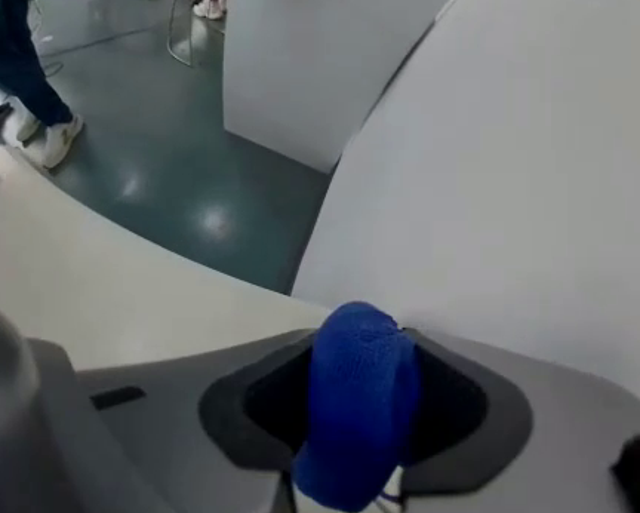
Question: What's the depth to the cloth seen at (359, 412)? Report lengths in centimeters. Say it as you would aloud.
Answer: eight centimetres

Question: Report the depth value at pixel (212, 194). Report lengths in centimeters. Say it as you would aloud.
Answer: ninety-five centimetres

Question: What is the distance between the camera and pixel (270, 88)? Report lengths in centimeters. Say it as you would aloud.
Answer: seventy-two centimetres

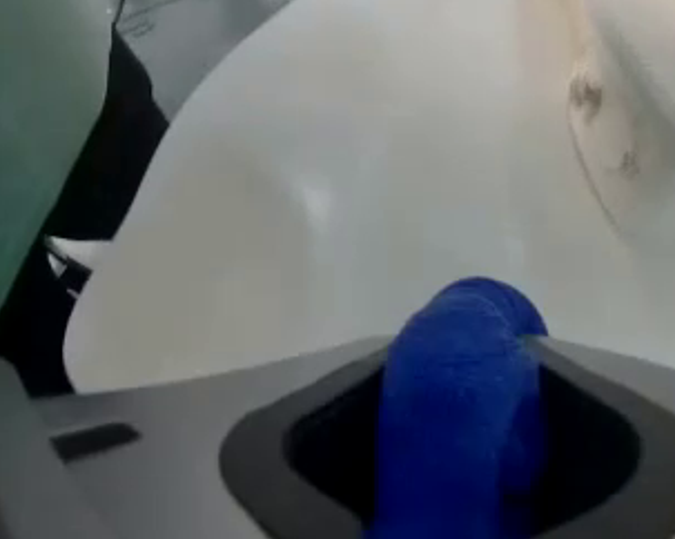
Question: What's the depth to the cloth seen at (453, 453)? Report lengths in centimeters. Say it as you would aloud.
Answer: seven centimetres

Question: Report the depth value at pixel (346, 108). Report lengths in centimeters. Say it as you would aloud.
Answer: twenty-three centimetres

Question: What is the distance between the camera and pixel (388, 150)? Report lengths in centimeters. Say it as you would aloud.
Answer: twenty-one centimetres

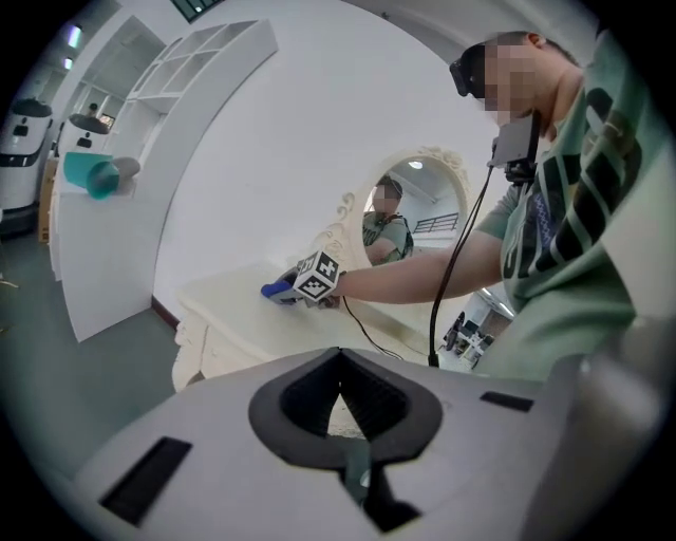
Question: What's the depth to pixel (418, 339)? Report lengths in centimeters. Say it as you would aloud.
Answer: fifty-eight centimetres

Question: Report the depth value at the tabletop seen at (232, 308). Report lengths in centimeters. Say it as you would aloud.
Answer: thirty centimetres

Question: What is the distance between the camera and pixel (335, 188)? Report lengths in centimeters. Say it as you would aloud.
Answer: sixty centimetres

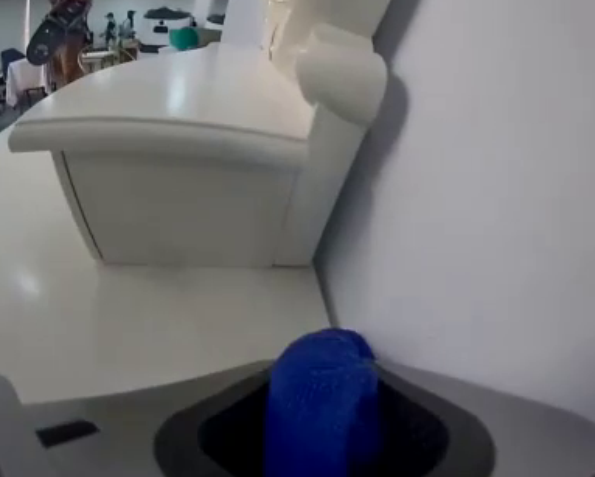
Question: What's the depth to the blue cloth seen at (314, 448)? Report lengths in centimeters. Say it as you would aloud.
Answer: six centimetres

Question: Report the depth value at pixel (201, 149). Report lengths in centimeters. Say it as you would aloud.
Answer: nine centimetres

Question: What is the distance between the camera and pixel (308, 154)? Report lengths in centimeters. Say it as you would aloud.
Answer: ten centimetres

